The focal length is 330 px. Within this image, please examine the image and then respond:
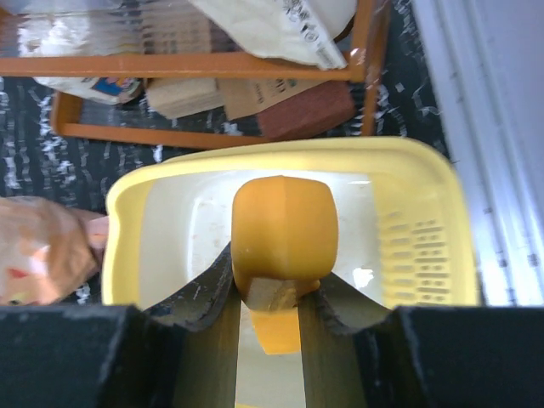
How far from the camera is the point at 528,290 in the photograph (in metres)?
0.352

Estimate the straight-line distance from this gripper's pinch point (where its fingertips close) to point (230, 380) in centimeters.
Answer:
6.5

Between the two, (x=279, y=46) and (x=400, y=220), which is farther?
(x=400, y=220)

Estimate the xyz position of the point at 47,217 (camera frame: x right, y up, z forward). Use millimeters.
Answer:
(-301, -13, 435)

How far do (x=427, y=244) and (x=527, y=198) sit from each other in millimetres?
165

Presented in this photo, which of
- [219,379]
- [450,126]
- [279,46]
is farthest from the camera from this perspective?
[450,126]

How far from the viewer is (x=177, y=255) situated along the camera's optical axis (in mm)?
455

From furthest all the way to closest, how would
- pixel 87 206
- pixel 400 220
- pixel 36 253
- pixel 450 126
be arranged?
1. pixel 87 206
2. pixel 36 253
3. pixel 450 126
4. pixel 400 220

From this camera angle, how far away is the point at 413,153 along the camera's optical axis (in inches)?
11.59

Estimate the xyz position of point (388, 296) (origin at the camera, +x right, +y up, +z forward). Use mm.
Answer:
(106, -82, 309)

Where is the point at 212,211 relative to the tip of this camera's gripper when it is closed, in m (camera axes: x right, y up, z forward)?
(-0.084, 0.014, 0.311)

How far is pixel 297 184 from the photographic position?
84 millimetres

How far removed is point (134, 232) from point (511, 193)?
1.385 feet

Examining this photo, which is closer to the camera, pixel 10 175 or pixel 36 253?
pixel 36 253

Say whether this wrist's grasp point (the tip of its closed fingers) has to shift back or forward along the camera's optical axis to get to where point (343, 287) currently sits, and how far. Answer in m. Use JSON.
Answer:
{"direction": "back", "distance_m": 0.057}

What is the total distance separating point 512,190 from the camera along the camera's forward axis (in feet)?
1.188

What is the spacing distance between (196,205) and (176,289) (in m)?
0.117

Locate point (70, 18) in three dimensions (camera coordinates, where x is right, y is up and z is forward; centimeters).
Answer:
(-23.1, 21.4, 37.3)

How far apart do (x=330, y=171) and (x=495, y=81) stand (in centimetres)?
24.6

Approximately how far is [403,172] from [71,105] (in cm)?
53.0

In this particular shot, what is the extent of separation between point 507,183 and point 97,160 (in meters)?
0.576

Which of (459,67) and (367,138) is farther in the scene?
(459,67)

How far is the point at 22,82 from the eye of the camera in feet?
1.994

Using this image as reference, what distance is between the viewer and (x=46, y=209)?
0.445 meters

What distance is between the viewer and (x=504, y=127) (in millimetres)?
370

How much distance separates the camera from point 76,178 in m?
0.551

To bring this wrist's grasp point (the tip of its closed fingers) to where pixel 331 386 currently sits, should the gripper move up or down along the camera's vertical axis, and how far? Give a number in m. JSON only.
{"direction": "down", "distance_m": 0.016}
